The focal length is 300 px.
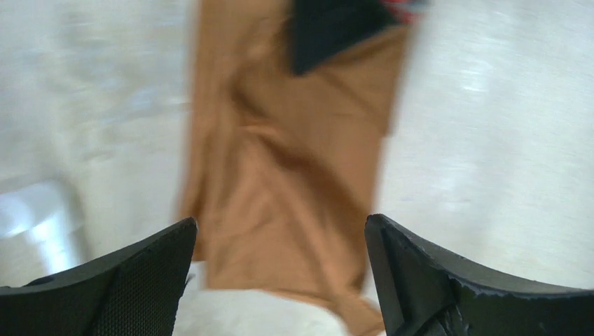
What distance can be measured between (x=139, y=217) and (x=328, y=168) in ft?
0.585

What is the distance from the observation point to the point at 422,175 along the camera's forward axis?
0.783 ft

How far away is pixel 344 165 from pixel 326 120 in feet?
0.128

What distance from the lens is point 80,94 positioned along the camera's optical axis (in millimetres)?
247

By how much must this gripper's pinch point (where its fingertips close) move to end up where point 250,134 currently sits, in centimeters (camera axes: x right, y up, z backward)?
(-3.3, 5.5, -9.4)

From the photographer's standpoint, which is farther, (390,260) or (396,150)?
(396,150)

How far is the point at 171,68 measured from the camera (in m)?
0.234

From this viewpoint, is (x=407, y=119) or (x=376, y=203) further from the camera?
(x=376, y=203)

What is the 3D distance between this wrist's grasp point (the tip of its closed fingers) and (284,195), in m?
0.105

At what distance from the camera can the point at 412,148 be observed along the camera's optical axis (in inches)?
9.18

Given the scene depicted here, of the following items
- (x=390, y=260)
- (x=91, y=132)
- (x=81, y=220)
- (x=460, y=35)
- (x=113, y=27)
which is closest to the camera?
(x=390, y=260)

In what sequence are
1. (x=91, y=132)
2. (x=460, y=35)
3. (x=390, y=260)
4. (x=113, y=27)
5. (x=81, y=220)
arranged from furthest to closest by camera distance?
(x=81, y=220) → (x=91, y=132) → (x=113, y=27) → (x=460, y=35) → (x=390, y=260)

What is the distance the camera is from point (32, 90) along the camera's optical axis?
0.820 feet

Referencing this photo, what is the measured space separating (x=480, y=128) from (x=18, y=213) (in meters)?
0.361

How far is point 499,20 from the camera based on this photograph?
0.670 feet

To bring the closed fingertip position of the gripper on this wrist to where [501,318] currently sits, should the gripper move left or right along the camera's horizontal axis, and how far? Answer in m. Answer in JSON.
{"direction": "right", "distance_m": 0.046}

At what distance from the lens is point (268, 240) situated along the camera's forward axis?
267mm

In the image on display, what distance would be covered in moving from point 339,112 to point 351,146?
0.028 meters

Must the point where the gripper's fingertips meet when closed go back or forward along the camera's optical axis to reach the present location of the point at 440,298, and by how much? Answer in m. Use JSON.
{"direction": "back", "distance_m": 0.066}

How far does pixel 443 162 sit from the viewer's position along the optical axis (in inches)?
9.23

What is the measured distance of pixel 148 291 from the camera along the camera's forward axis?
10.2cm

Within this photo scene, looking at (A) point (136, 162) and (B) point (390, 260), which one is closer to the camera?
(B) point (390, 260)

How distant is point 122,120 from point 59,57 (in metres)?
0.068

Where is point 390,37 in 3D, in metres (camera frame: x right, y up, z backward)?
(0.063, 0.095, -0.213)

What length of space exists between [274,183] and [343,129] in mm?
72

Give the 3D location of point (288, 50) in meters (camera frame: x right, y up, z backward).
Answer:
(-0.008, 0.080, -0.200)

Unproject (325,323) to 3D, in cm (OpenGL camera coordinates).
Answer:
(2.3, -14.5, -28.5)
